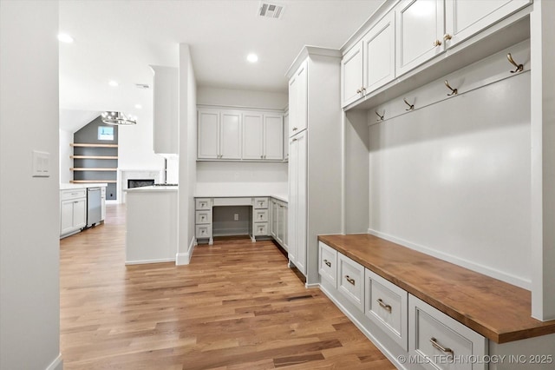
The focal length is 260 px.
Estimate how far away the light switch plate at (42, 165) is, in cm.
130.8
